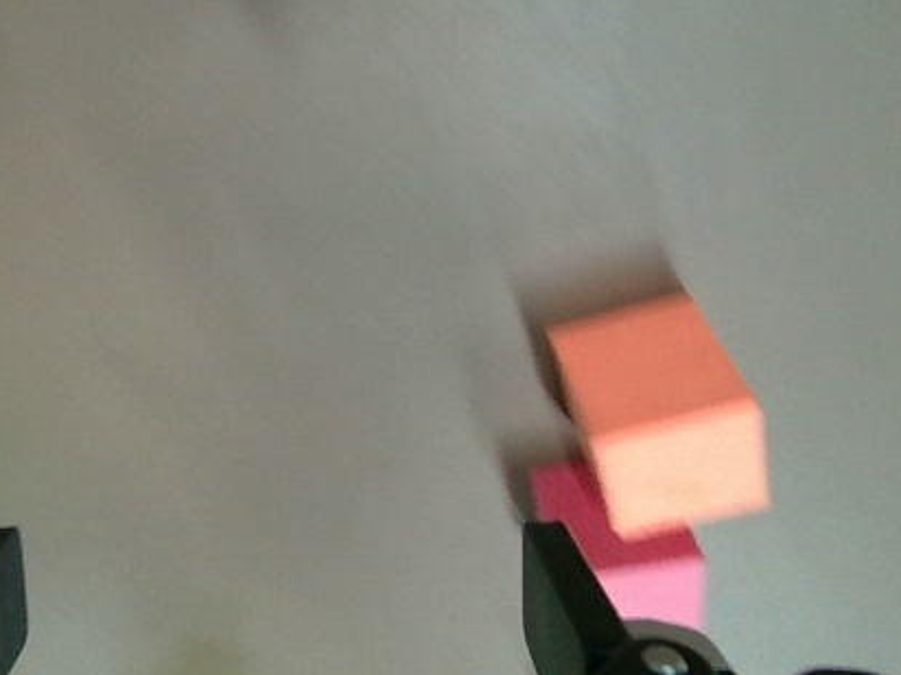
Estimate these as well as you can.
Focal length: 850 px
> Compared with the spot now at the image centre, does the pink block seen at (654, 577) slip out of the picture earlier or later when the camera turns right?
Later
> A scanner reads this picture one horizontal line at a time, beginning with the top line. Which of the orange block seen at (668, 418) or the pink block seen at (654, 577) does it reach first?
The orange block
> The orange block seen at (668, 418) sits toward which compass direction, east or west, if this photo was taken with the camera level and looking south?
West
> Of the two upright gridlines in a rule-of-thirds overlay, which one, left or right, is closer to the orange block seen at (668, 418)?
Right
